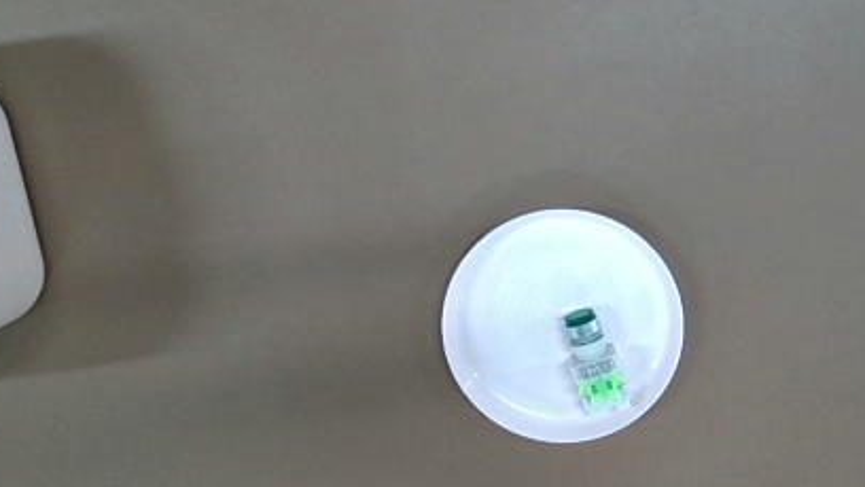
What's the minimum gripper opening that fits around the small white plate?
Answer:
Roughly 18.5 cm
